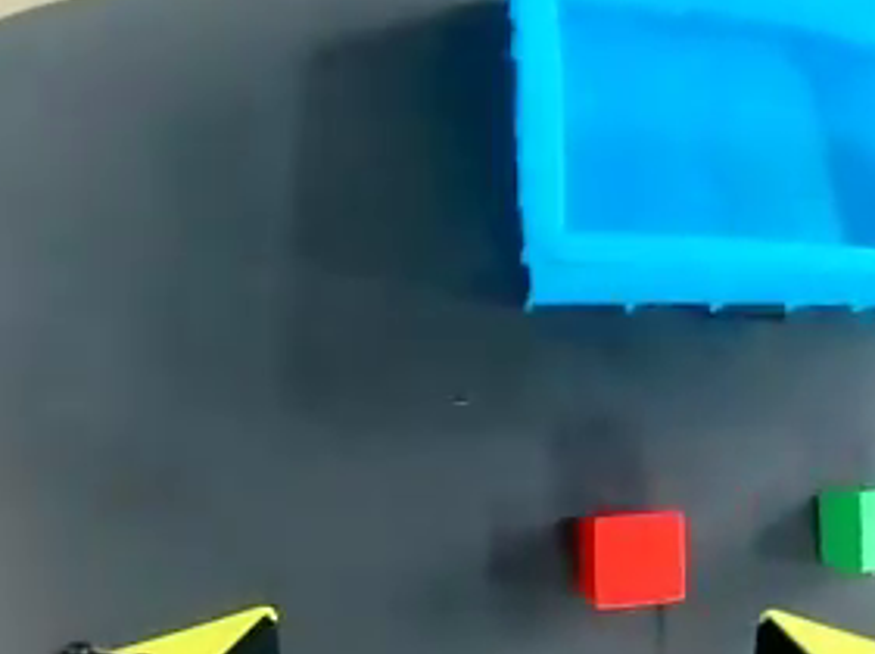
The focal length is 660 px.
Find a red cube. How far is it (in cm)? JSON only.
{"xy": [630, 552], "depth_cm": 20.0}
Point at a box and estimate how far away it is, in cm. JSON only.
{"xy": [767, 138], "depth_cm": 26.1}
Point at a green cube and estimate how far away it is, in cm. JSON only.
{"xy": [867, 530], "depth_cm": 20.8}
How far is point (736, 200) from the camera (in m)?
0.254
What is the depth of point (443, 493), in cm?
22.6
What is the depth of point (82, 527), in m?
0.209
